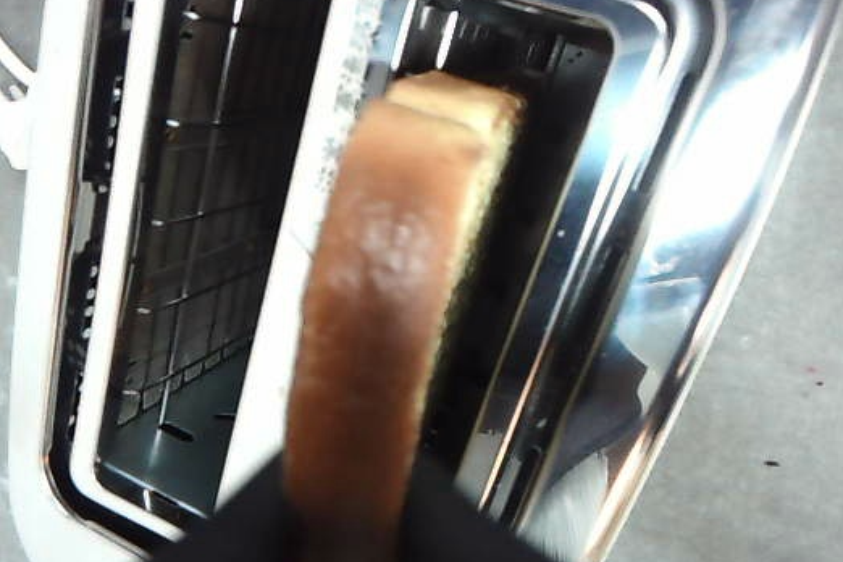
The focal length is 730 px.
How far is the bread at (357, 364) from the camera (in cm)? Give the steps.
True size ≈ 1.6 cm
Edge pixels: (299, 350), (429, 383)
Apparent size = √((429 - 299)² + (383 - 350)²) = 134 px
Depth = focal length · true size / apparent size = 730 · 1.6 / 134 = 8.7 cm
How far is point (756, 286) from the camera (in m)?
0.291
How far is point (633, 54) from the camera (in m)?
0.124
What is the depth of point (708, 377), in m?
0.307
